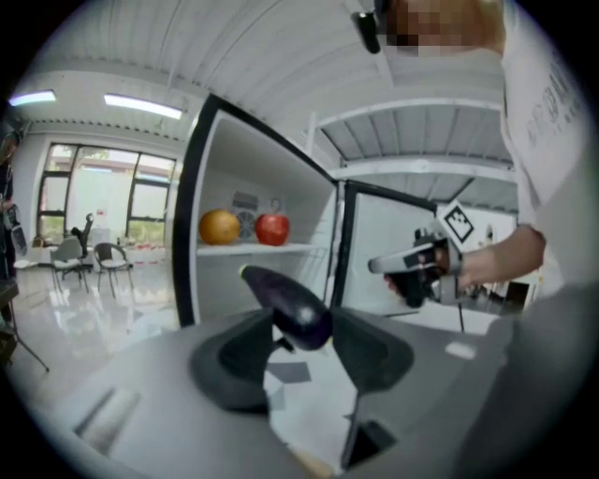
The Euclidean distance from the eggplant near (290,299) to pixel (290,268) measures 17 in.
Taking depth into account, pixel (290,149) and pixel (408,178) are 27 in apart.
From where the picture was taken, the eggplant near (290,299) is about 4 in away.
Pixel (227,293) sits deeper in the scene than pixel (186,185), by 10 in.
